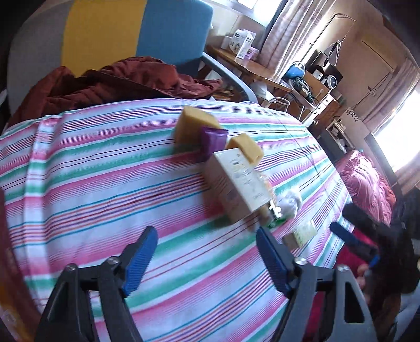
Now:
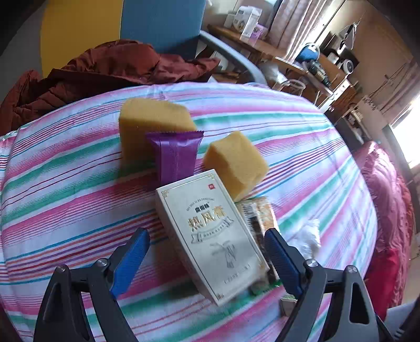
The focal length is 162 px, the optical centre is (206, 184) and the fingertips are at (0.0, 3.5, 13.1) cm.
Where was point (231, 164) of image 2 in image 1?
[244, 149]
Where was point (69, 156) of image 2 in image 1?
[131, 137]
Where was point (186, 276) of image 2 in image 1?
[223, 212]
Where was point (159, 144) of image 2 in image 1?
[208, 133]
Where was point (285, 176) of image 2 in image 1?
[274, 164]
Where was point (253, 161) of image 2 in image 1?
[256, 149]
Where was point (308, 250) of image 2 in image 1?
[294, 202]
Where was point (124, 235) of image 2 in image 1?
[182, 186]
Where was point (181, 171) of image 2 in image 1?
[218, 149]
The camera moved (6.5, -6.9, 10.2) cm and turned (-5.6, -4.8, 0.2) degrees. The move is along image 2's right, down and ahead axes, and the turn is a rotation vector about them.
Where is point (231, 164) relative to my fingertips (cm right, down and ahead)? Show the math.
Same point in image 1: (244, 149)
Lens distortion: too large to triangulate
Depth by eye ≈ 16.1 cm
Right of the camera = (x - centre x) * depth / focal length = (231 - 206) * 16.1 / 162 = 2.5 cm
Down from the camera = (y - centre y) * depth / focal length = (164 - 184) * 16.1 / 162 = -2.0 cm
From the fingertips = (right, down, depth) - fingertips = (2.5, -2.0, 16.1) - (0.0, 3.5, 13.1) = (2.5, -5.5, 3.0) cm
Between the fingers? no
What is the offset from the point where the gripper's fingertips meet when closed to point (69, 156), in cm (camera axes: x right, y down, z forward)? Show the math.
Same point in image 1: (131, 137)
Lens distortion: too large to triangulate
Depth by eye ≈ 14.5 cm
Right of the camera ≈ -17.0 cm
Down from the camera ≈ -3.4 cm
From the fingertips = (right, down, depth) - fingertips = (-17.0, -3.4, 14.5) - (0.0, 3.5, 13.1) = (-17.0, -6.9, 1.4) cm
Between the fingers? no
